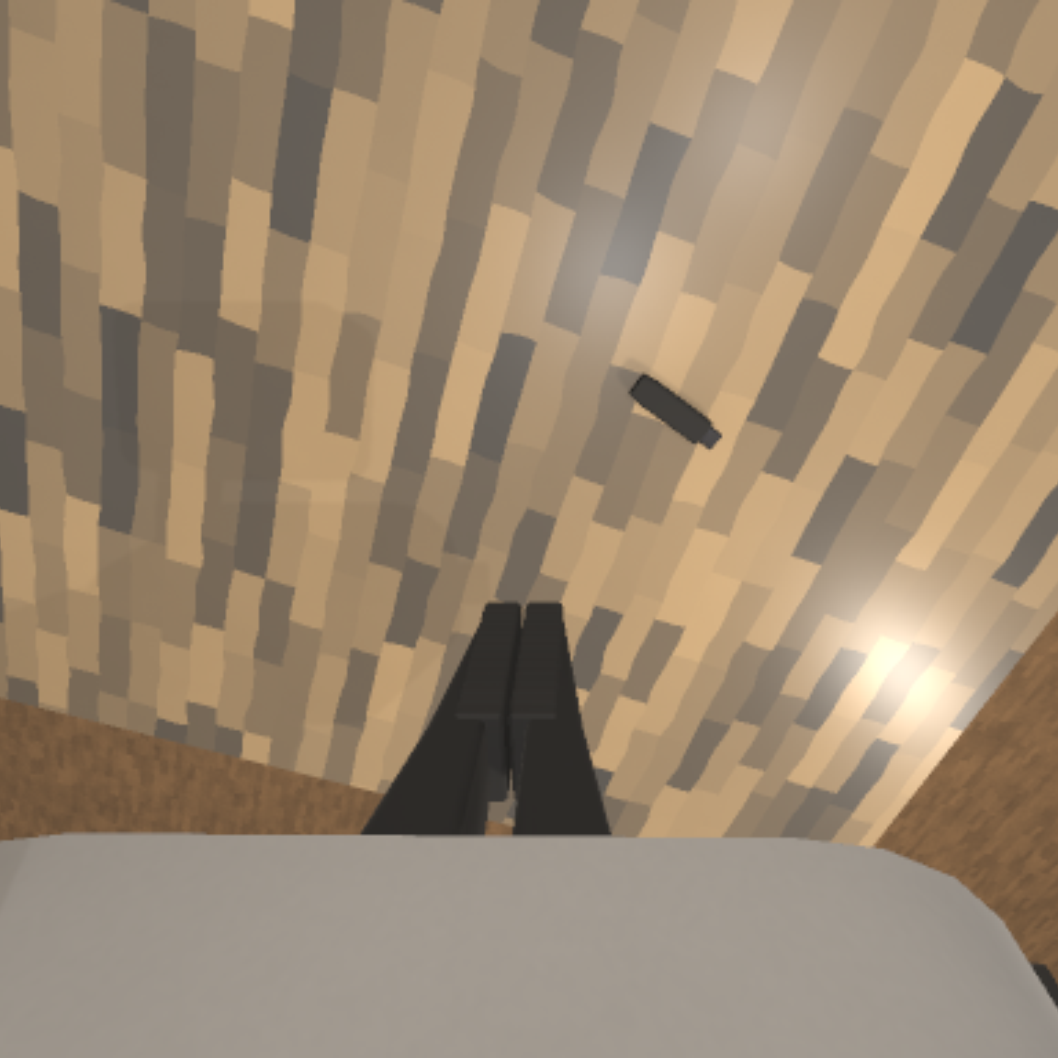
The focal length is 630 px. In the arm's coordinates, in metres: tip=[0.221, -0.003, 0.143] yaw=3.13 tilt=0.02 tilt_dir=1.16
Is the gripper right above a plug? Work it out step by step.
Plug: at (673, 411)
Spot straight below the gripper: (561, 402)
Gap right in the image ~ 0.046 m
Gap up in the image ~ -0.002 m
Image right, in the arm's axes = (cos(yaw), sin(yaw)) = (cos(3.13), sin(3.13)) = (-1.000, 0.012)
Image up, in the arm's axes = (-sin(yaw), cos(yaw)) = (-0.012, -1.000)
Move = gap right * image right + gap up * image up = 0.046 * (-1.000, 0.012) + (-0.002) * (-0.012, -1.000) = (-0.046, 0.003) m
Target = tip + move = (0.221, -0.003) + (-0.046, 0.003) = (0.175, 0.000) m
Length of the move = sqrt((-0.046)**2 + 0.003**2) = 0.046 m
Lined up (within 0.02 m)? 0.046 >= 0.02, so no
